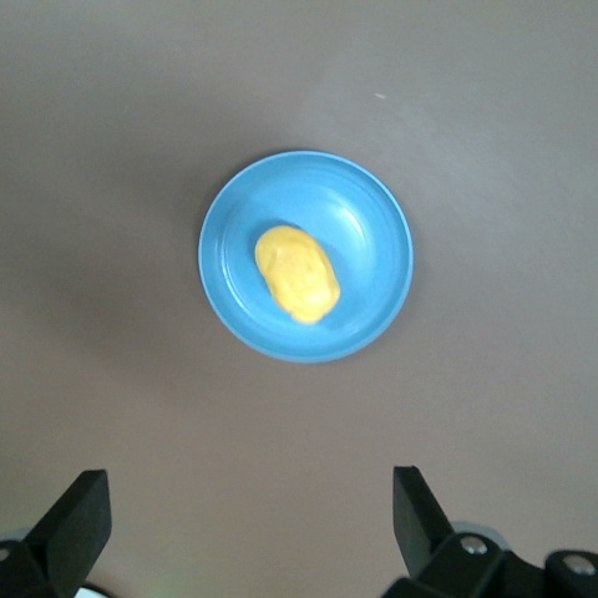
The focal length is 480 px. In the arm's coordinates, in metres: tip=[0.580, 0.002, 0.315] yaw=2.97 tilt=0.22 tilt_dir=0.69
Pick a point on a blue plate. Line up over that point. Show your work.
Blue plate: at (314, 192)
Spot straight below the gripper: (310, 285)
Gap right in the image ≈ 0.000 m
Gap up in the image ≈ 0.075 m
Image right, in the arm's axes = (cos(yaw), sin(yaw)) = (cos(2.97), sin(2.97)) = (-0.985, 0.171)
Image up, in the arm's axes = (-sin(yaw), cos(yaw)) = (-0.171, -0.985)
Move = gap right × image right + gap up × image up = 0.000 × (-0.985, 0.171) + 0.075 × (-0.171, -0.985) = (-0.013, -0.074) m
Target = tip + move = (0.580, 0.002) + (-0.013, -0.074) = (0.567, -0.072) m
Distance to move = √((-0.013)² + (-0.074)²) = 0.075 m
Lined up already (within 0.02 m)? 0.075 ≥ 0.02, so no
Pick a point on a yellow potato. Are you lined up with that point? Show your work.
Yellow potato: at (293, 262)
Spot straight below the gripper: (310, 285)
Gap right in the image ≈ -0.016 m
Gap up in the image ≈ 0.020 m
Image right, in the arm's axes = (cos(yaw), sin(yaw)) = (cos(2.97), sin(2.97)) = (-0.985, 0.171)
Image up, in the arm's axes = (-sin(yaw), cos(yaw)) = (-0.171, -0.985)
Move = gap right × image right + gap up × image up = -0.016 × (-0.985, 0.171) + 0.020 × (-0.171, -0.985) = (0.012, -0.022) m
Target = tip + move = (0.580, 0.002) + (0.012, -0.022) = (0.592, -0.020) m
Distance to move = √(0.012² + (-0.022)²) = 0.025 m
Lined up (within 0.02 m)? 0.025 ≥ 0.02, so no
